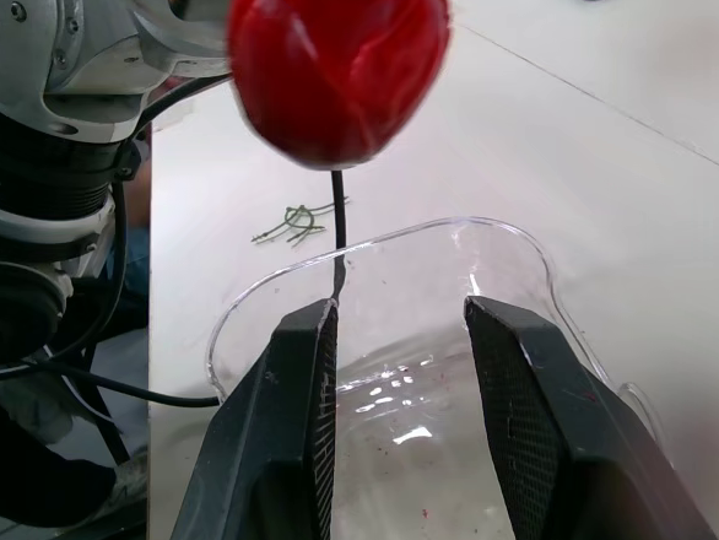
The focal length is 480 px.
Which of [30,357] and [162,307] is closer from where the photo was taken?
[30,357]

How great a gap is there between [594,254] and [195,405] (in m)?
0.256

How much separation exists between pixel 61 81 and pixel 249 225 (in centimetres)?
25.3

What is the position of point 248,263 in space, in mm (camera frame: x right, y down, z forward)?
(-86, -5, 377)

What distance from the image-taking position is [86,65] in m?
0.153

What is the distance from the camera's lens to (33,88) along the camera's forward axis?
0.160 m

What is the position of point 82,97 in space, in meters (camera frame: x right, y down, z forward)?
(-0.100, -0.062, 0.175)

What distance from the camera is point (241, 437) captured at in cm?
6.1

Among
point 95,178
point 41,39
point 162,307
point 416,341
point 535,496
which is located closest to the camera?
point 535,496

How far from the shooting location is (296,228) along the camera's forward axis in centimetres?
38.7

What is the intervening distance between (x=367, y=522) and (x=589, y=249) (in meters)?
0.196

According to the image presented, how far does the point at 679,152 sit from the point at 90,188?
1.147 ft

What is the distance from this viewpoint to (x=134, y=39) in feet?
0.475

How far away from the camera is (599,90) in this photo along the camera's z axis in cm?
39.2

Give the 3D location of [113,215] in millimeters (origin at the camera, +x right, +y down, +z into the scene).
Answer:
(-123, -27, 242)

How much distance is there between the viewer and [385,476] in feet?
0.754

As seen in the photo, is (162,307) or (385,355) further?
(162,307)

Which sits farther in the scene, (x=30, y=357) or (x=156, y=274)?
(x=156, y=274)

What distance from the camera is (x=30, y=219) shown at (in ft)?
0.656

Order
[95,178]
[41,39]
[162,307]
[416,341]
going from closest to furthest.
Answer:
[41,39] → [95,178] → [416,341] → [162,307]

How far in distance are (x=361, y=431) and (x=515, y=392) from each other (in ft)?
0.633

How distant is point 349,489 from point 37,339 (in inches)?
6.56

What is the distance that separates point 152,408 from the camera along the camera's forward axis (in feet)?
1.006
